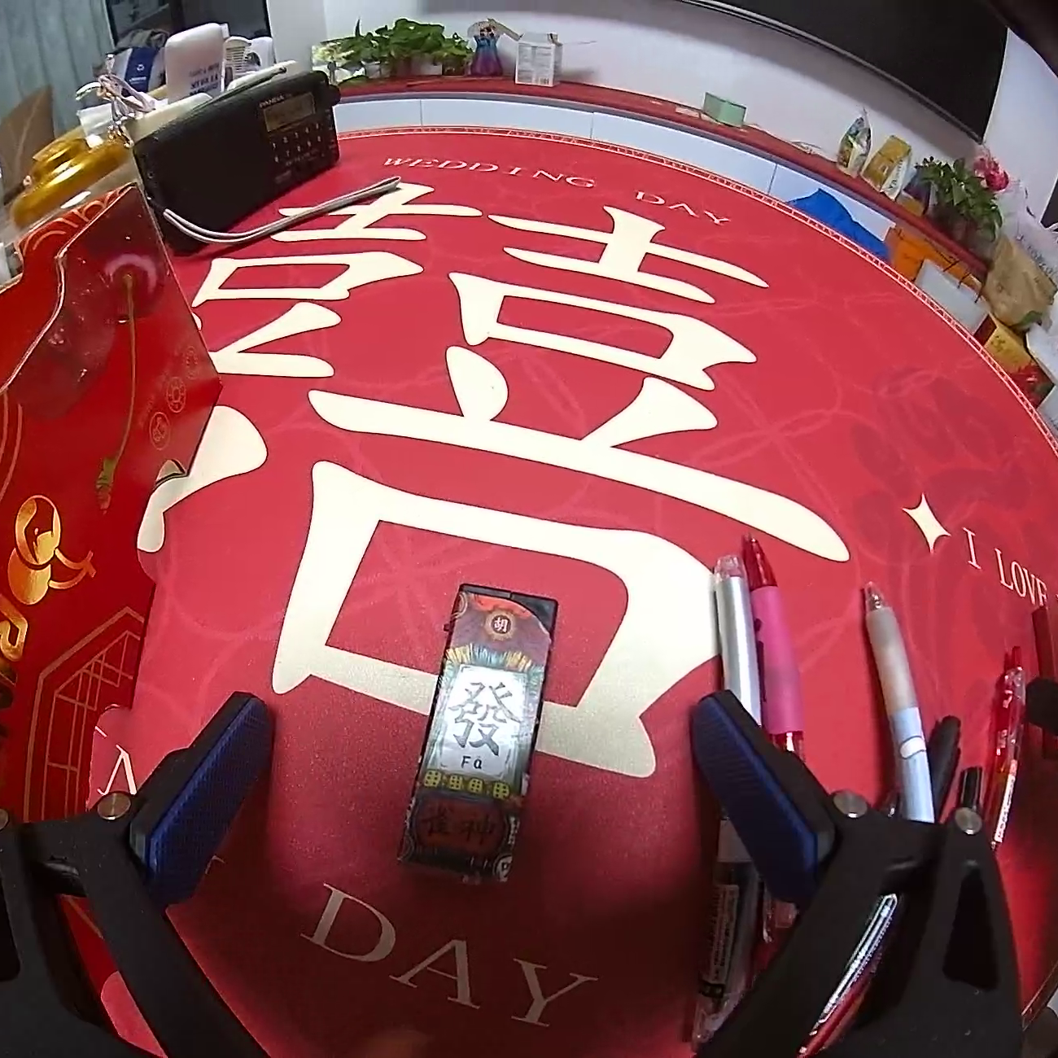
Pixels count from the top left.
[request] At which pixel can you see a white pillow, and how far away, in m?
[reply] No white pillow in view, so I can't say.
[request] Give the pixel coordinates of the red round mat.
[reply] (574, 456)
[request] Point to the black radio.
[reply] (241, 155)
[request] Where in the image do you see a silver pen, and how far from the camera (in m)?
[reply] (737, 644), 0.112 meters
